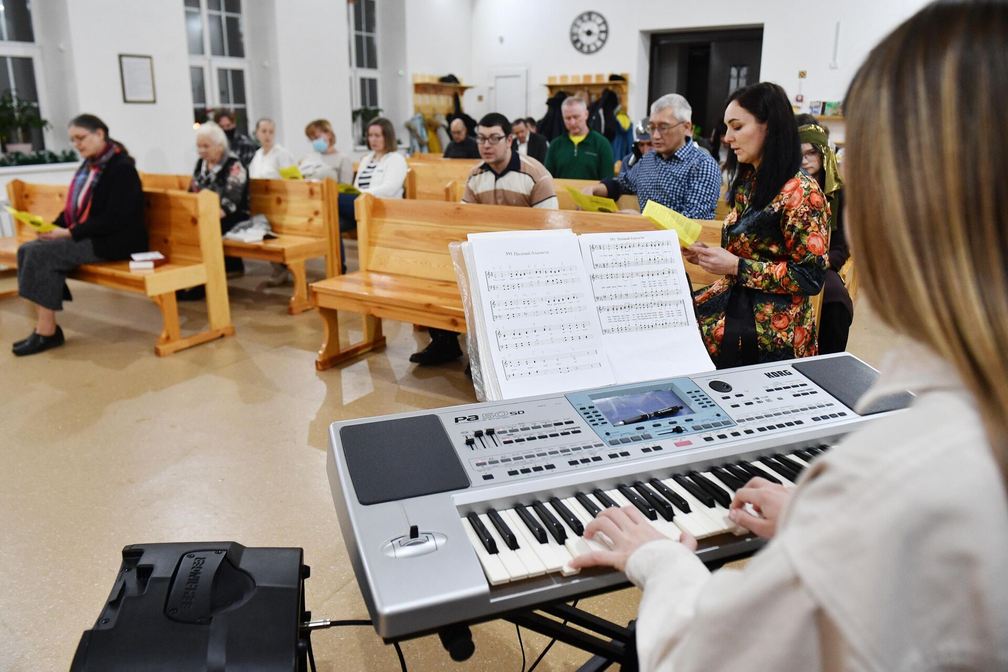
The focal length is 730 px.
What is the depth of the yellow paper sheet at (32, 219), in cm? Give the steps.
Edges: (4, 205), (50, 231)
Real span ≈ 29.1 cm
Span in pixels = √((50 − 4)² + (231 − 205)²) = 53 px
Depth = focal length × real span ÷ span in pixels = 730 × 29.1 ÷ 53 = 400.8 cm
